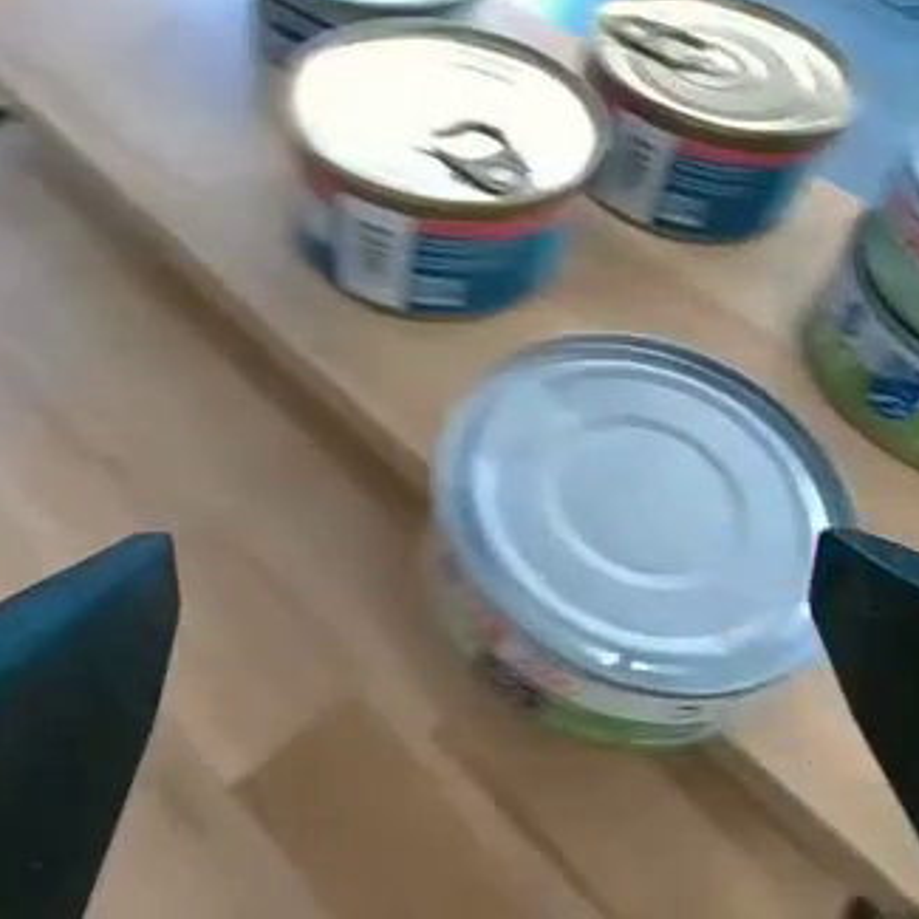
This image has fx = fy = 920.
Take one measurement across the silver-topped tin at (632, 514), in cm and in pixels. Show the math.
Physical span ≈ 8.6 cm
Endpoints: (578, 732), (675, 345)
Span in the image = √((675 − 578)² + (732 − 345)²) = 399 px
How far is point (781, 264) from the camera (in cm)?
28.6
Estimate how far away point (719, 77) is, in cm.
27.4
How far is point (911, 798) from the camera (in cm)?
8.9
